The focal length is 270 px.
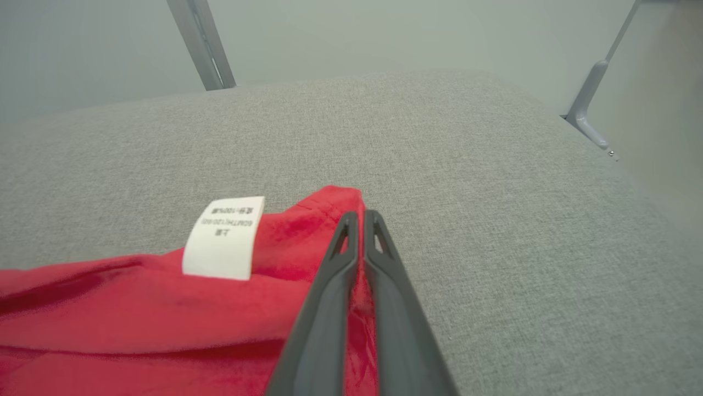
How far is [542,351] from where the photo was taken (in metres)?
0.132

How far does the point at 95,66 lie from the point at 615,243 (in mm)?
860

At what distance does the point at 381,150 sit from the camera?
9.28 inches

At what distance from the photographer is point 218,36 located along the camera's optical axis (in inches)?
21.60

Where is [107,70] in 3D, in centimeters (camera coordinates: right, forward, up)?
(-51.6, 55.1, 27.1)

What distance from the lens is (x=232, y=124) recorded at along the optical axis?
10.63 inches

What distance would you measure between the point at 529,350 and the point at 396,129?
7.66 inches

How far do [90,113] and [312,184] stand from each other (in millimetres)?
314

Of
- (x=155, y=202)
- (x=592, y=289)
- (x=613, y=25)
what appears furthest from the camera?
(x=613, y=25)

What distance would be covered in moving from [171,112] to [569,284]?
390 millimetres

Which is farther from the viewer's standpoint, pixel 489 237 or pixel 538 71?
pixel 538 71

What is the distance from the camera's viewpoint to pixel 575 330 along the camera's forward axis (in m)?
0.139

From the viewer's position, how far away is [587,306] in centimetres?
14.7

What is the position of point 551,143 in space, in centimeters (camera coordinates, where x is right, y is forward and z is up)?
(18.9, 24.9, 5.0)

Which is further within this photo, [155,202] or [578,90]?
[578,90]

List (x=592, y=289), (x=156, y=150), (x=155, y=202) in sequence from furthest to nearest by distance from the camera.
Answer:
(x=156, y=150) → (x=155, y=202) → (x=592, y=289)

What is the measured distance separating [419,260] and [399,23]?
0.580 m

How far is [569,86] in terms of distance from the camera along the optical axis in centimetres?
74.2

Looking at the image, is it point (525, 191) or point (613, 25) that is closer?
point (525, 191)

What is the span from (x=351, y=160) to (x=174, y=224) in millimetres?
138

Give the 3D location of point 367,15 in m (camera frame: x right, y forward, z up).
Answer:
(0.037, 0.552, 0.378)

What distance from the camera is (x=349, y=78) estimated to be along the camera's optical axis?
0.349 metres

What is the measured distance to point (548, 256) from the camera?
16.7 cm
